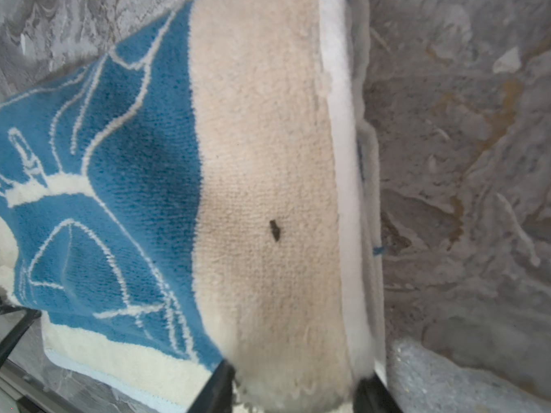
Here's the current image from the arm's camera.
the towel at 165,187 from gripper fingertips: 7 centimetres
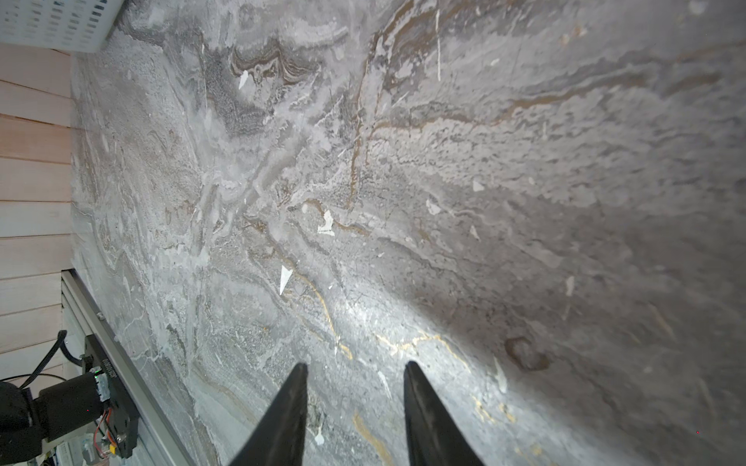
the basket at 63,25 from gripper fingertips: 43 centimetres
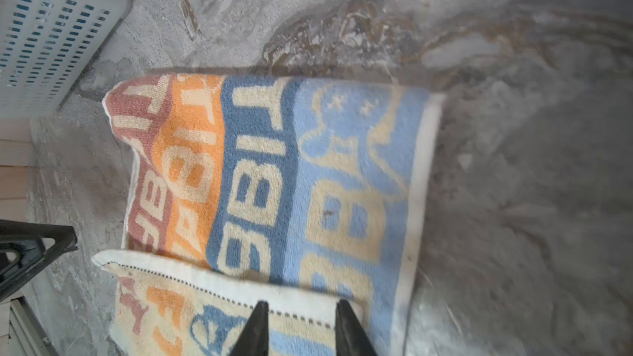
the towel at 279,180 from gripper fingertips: 7 centimetres
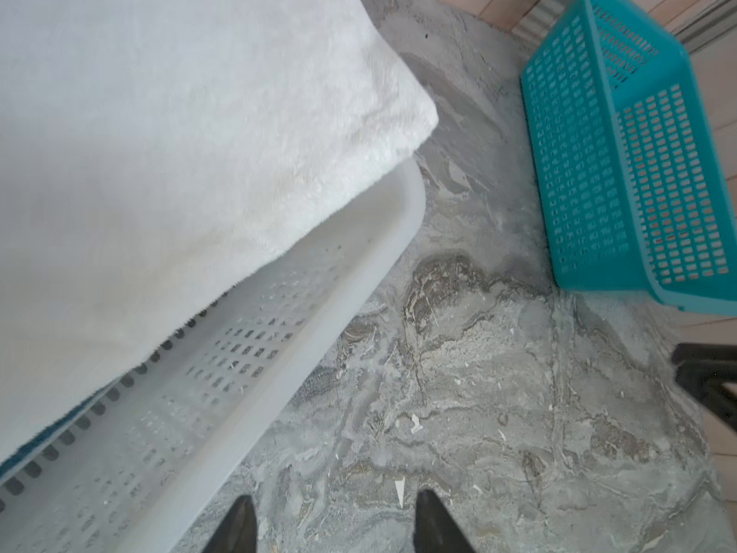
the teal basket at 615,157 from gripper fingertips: 43 centimetres
